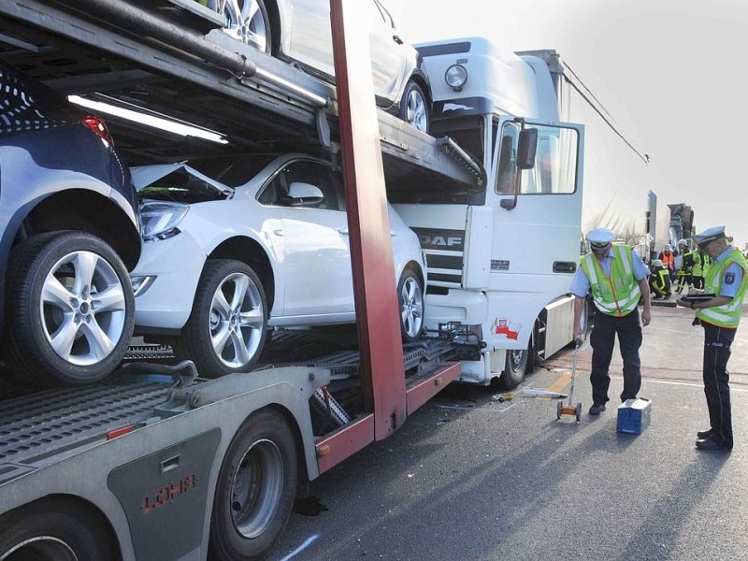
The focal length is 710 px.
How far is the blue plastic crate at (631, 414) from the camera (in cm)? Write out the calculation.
Edges: (635, 398), (635, 436)
Physical size ≈ 31.2 cm
Size in the image = 436 − 398 = 38 px
Distance from the camera = focal length × physical size ÷ size in the image = 710 × 31.2 ÷ 38 = 582.9 cm
